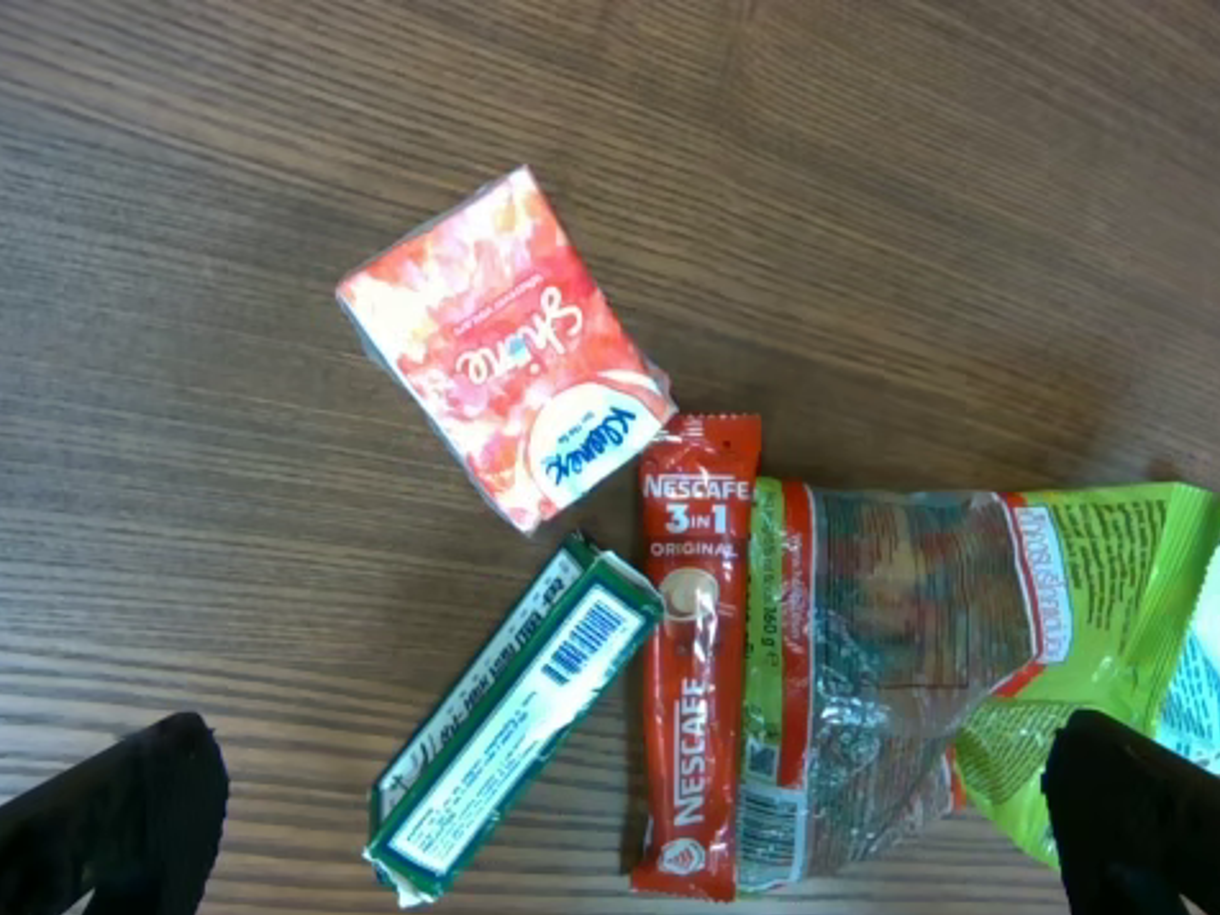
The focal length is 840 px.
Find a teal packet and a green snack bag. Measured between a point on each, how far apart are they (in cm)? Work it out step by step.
Teal packet: pixel (583, 616), depth ≈ 20.9 cm
Green snack bag: pixel (1118, 542), depth ≈ 25.9 cm
Gap in the image plane ≈ 16.5 cm
Depth gap = 25.9 - 20.9 = 5.0 cm
Total distance = √(gap in the image plane² + depth gap²) = √(16.5² + 5.0²) = 17.2 cm
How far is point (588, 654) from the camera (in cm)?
21.2
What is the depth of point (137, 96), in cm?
18.5
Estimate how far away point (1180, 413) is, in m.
0.311
